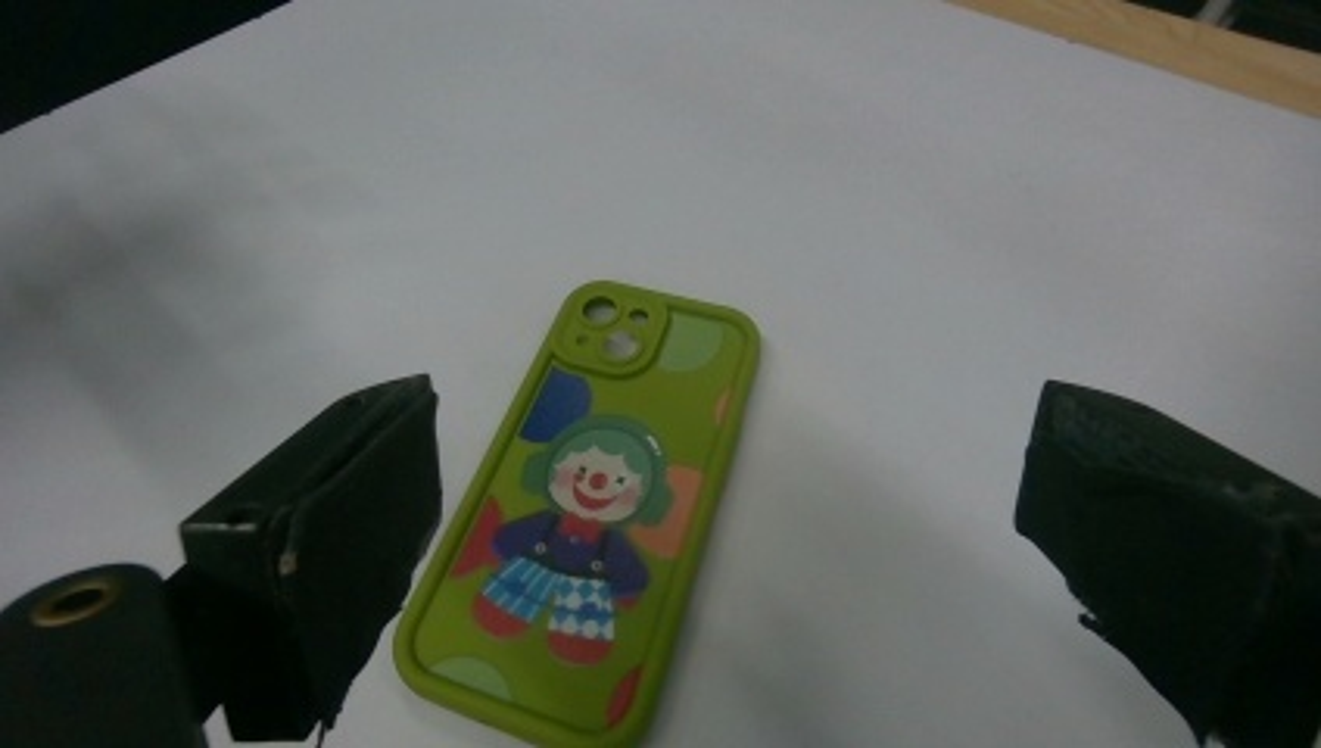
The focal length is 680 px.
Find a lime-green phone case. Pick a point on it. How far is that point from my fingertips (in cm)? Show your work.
Where the fingertips would meet: at (713, 412), depth ~ 11.2 cm
Lime-green phone case: at (543, 615), depth ~ 19.1 cm
Ahead = object depth - fingertip depth = 19.1 - 11.2 = 7.9 cm
Right of the fingertips ~ -4.2 cm
Down from the fingertips ~ 6.2 cm
Total distance = sqrt(ahead**2 + right**2 + down**2) = sqrt(7.9**2 + (-4.2)**2 + 6.2**2) = 10.9 cm
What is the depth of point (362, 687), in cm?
19.4
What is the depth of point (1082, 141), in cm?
30.5
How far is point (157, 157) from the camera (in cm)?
34.1
